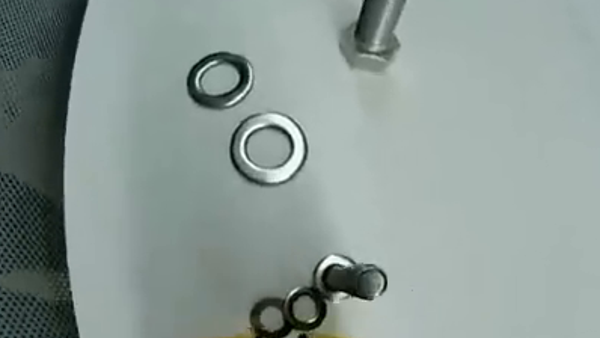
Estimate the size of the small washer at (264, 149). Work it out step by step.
Physical size ≈ 3.6 cm
Opposite edges: (231, 149), (306, 149)
Size in pixels = 306 - 231 = 75 px
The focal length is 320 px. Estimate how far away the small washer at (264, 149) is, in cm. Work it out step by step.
Depth = focal length · physical size / size in pixels = 320 · 3.6 / 75 = 15.4 cm
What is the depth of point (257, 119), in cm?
15.5
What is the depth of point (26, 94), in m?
0.17
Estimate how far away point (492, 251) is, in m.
0.14
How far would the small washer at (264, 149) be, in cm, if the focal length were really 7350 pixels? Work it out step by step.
Depth = focal length · physical size / size in pixels = 7350 · 3.6 / 75 = 352.8 cm
